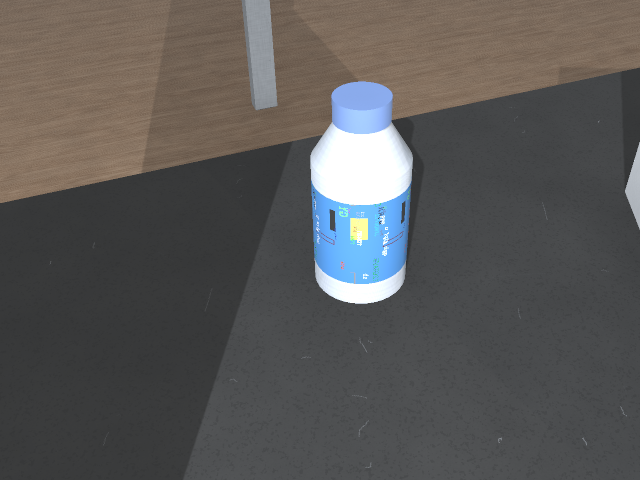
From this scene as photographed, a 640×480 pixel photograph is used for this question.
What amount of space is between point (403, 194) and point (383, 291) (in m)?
0.06

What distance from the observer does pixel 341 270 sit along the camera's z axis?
38.3cm

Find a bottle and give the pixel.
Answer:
[361, 197]

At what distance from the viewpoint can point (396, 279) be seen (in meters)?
0.40

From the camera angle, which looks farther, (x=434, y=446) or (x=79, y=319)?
(x=79, y=319)

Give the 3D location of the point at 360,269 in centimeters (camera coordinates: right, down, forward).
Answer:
(2.2, 1.6, 37.9)

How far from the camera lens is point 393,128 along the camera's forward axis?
35.2 centimetres

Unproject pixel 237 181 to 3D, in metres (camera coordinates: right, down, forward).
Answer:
(-0.058, -0.041, 0.494)

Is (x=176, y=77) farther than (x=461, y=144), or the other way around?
(x=176, y=77)

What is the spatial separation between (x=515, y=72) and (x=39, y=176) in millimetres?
1391

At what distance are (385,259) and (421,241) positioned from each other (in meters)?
0.07

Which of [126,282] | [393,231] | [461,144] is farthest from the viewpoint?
[461,144]

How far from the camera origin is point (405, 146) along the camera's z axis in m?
0.36

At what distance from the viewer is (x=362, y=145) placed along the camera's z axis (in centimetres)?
34.2

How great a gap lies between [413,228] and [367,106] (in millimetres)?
132

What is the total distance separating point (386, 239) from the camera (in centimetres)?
37.0

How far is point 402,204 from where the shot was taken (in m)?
0.36

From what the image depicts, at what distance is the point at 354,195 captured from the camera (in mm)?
348
